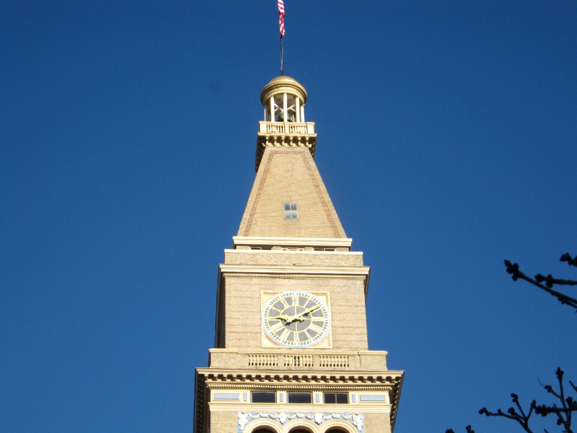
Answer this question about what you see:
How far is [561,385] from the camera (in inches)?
1026

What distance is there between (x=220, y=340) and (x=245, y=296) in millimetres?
5648

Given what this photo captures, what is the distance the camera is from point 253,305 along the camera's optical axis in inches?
2424

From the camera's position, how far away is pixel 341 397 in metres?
58.0

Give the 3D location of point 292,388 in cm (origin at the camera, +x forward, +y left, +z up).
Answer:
(5794, -20, -865)

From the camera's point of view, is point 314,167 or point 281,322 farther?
point 314,167

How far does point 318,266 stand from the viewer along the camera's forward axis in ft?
208

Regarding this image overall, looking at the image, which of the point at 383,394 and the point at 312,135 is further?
the point at 312,135

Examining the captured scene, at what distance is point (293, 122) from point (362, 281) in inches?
647

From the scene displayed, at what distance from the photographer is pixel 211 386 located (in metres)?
57.8

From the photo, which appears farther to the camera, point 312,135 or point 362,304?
point 312,135

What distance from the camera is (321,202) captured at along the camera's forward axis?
68.8 meters

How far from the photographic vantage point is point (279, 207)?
68000 millimetres

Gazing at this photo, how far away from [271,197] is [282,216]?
1921mm

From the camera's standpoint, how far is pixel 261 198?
6888 cm

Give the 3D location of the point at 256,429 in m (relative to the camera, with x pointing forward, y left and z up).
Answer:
(56.62, 1.58, -10.46)

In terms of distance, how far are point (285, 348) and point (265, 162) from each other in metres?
16.6

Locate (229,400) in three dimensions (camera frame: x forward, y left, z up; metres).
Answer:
(57.50, 2.92, -9.15)

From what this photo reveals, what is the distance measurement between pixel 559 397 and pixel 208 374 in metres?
33.6

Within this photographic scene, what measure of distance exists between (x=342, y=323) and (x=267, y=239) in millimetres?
7347

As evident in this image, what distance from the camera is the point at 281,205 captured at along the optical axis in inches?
2685
